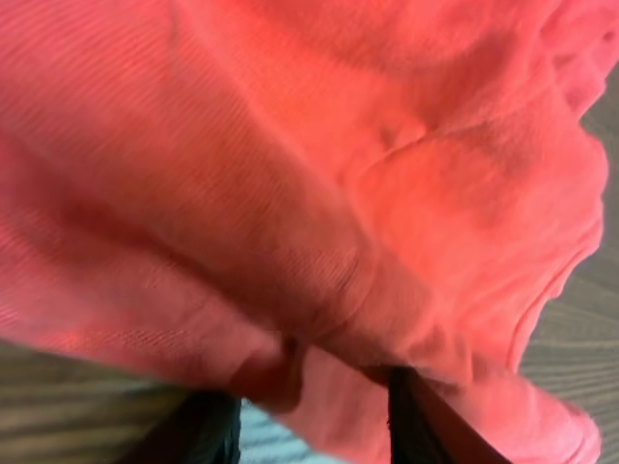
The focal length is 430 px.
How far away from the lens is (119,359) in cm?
8.1

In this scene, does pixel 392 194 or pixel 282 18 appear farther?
pixel 392 194

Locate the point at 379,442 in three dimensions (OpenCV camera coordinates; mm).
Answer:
(20, 58, 120)

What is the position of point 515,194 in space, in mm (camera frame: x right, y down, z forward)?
(54, -10, 112)

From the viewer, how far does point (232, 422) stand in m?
0.09

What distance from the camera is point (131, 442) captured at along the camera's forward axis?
3.48 inches

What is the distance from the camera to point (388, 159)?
0.333ft

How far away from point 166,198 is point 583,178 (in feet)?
0.36

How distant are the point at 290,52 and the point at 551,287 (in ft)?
0.42

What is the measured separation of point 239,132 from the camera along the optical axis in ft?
0.20

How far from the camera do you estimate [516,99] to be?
91 mm

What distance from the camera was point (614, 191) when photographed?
19.9cm

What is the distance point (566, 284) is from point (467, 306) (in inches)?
3.07

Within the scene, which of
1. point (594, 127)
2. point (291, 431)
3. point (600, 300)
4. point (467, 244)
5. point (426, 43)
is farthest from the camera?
point (600, 300)

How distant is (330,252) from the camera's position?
72 millimetres

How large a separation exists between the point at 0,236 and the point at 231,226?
0.03 m

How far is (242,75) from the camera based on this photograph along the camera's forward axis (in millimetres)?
77

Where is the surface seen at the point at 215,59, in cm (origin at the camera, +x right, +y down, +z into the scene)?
(-1.3, -2.4, 6.1)

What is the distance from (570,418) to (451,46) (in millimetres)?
117

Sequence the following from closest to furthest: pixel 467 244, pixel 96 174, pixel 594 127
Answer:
pixel 96 174
pixel 467 244
pixel 594 127

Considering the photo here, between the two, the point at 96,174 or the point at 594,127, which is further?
the point at 594,127

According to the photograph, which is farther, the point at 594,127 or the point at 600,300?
the point at 600,300

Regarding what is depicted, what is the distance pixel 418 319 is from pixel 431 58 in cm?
5.1
